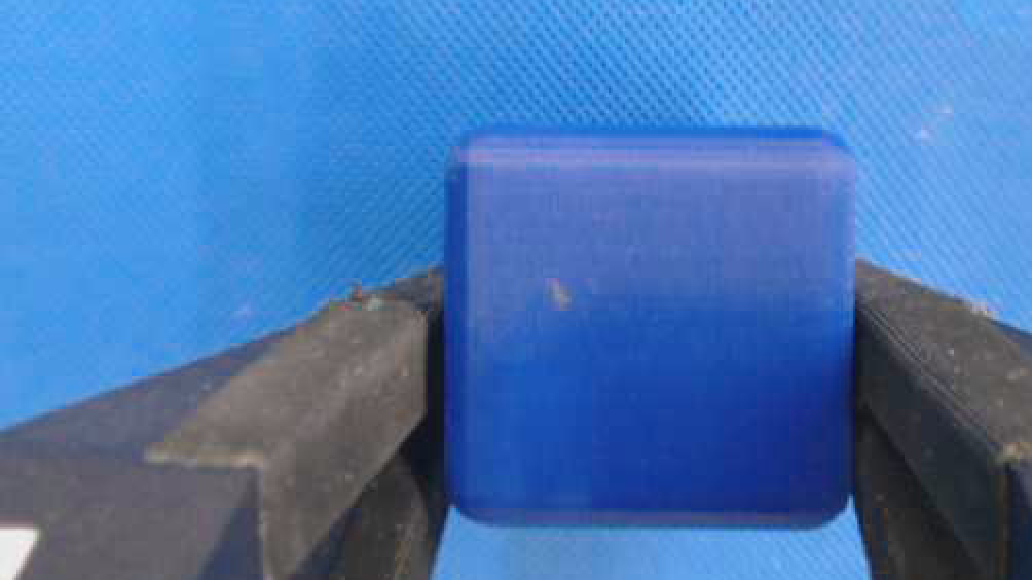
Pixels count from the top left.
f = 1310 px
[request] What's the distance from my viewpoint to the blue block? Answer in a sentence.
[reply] The blue block sits about 0.131 m away.
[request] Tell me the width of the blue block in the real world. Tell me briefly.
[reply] Around 0.041 m, I'd say.
